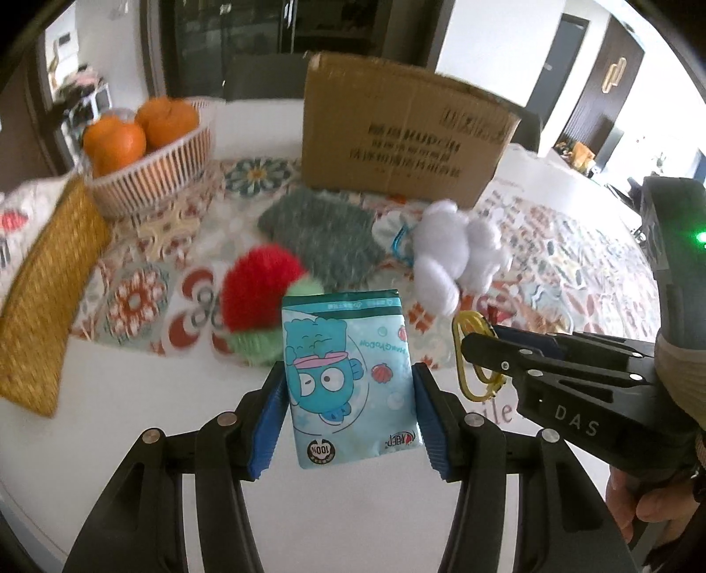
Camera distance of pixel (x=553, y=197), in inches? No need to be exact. 17 in
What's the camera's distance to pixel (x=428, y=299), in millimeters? 213 mm
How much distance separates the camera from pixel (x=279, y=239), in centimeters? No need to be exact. 23 cm
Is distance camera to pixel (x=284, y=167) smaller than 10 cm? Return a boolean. false
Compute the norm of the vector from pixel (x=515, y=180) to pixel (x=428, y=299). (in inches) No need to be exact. 16 in
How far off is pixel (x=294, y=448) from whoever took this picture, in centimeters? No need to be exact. 17 cm
